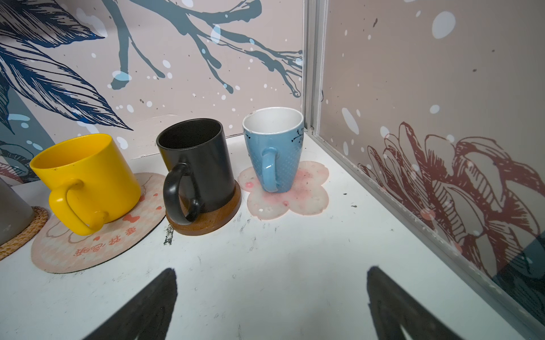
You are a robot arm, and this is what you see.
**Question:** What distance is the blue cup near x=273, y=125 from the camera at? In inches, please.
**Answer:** 11.4

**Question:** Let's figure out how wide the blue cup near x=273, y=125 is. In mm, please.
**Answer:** 70

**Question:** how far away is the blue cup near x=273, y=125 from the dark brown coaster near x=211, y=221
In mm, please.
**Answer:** 156

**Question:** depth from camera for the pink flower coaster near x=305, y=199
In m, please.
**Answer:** 0.285

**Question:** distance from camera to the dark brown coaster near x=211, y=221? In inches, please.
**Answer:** 10.0

